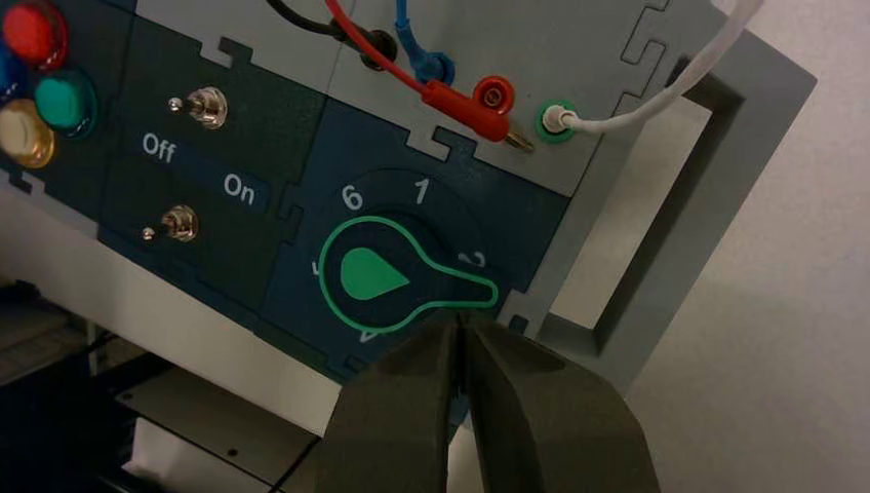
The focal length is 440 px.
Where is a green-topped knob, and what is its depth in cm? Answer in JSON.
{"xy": [374, 275], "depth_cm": 15.0}
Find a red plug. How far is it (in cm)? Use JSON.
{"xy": [467, 111], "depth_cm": 12.5}
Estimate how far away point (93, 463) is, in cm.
36.1
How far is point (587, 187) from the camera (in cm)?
14.5
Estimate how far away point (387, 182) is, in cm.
16.5
